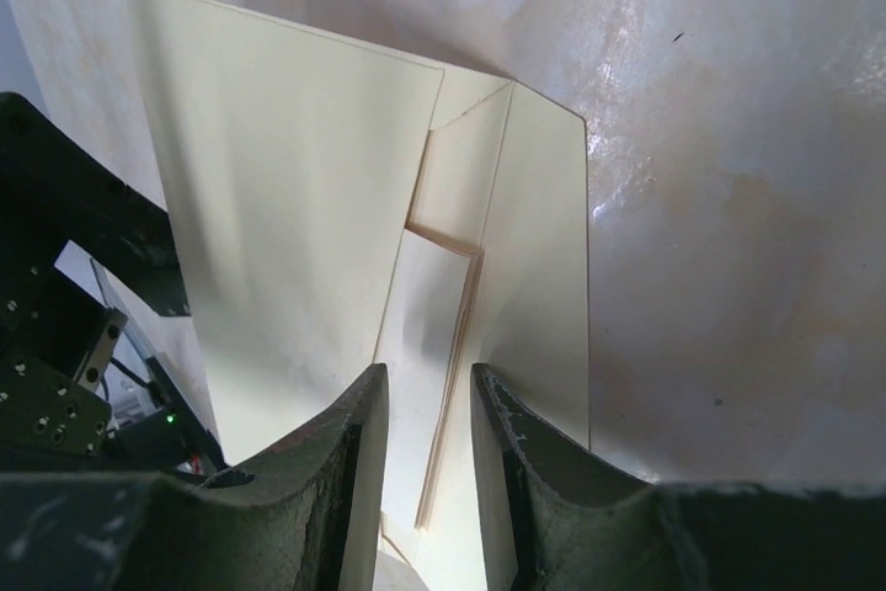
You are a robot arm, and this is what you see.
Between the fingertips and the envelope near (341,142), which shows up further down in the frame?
the fingertips

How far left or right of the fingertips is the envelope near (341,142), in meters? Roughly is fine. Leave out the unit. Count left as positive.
0.02

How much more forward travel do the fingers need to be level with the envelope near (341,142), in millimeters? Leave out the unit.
41

